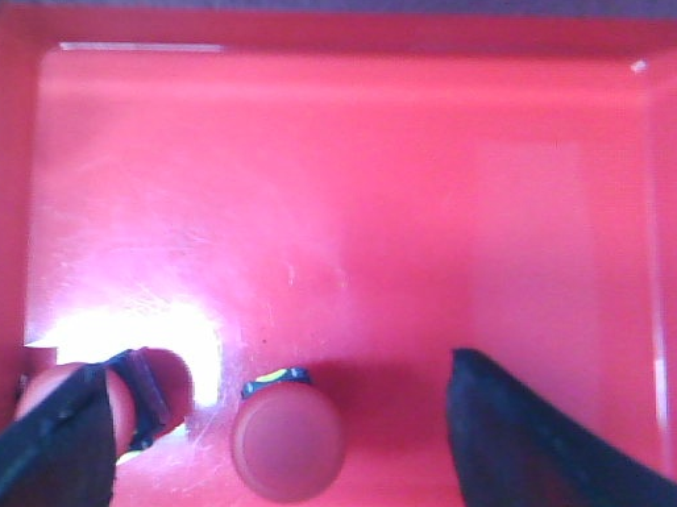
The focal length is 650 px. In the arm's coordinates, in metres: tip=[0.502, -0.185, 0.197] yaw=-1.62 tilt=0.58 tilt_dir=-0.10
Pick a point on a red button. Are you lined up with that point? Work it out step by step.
Red button: at (289, 441)
Going straight down, the gripper lands at: (279, 391)
Error right in the picture ≈ 0.003 m
Error up in the picture ≈ -0.016 m
Picture right, in the arm's axes = (cos(yaw), sin(yaw)) = (cos(-1.62), sin(-1.62)) = (-0.049, -0.999)
Picture up, in the arm's axes = (-sin(yaw), cos(yaw)) = (0.999, -0.049)
Move = error right × picture right + error up × picture up = 0.003 × (-0.049, -0.999) + (-0.016) × (0.999, -0.049) = (-0.016, -0.002) m
New position = tip + move = (0.502, -0.185) + (-0.016, -0.002) = (0.486, -0.187) m
Length of the move = √((-0.016)² + (-0.002)²) = 0.016 m
Lined up (within 0.02 m)? 0.016 < 0.02, so yes
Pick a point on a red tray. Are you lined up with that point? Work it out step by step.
Red tray: at (383, 192)
Going straight down, the gripper lands at: (279, 391)
Error right in the picture ≈ 0.052 m
Error up in the picture ≈ 0.087 m
Picture right, in the arm's axes = (cos(yaw), sin(yaw)) = (cos(-1.62), sin(-1.62)) = (-0.049, -0.999)
Picture up, in the arm's axes = (-sin(yaw), cos(yaw)) = (0.999, -0.049)
Move = error right × picture right + error up × picture up = 0.052 × (-0.049, -0.999) + 0.087 × (0.999, -0.049) = (0.084, -0.056) m
New position = tip + move = (0.502, -0.185) + (0.084, -0.056) = (0.586, -0.241) m
Length of the move = √(0.084² + (-0.056)²) = 0.101 m
Lined up (within 0.02 m)? 0.101 ≥ 0.02, so no
